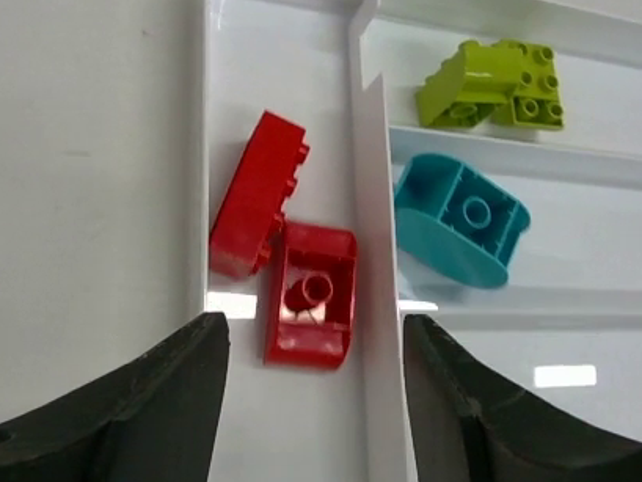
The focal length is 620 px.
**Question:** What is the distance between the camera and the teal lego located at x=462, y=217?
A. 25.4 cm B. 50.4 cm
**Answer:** A

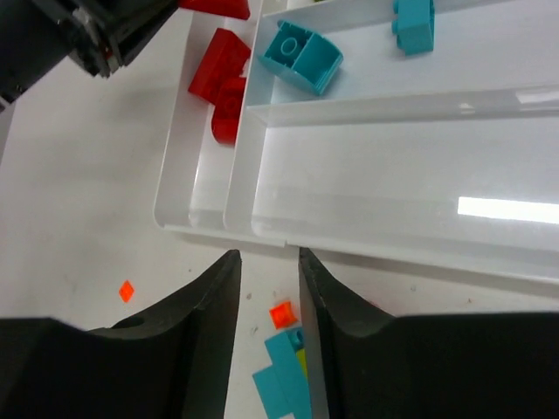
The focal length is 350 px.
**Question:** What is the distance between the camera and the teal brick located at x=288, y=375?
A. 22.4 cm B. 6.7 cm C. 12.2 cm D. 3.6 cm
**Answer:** A

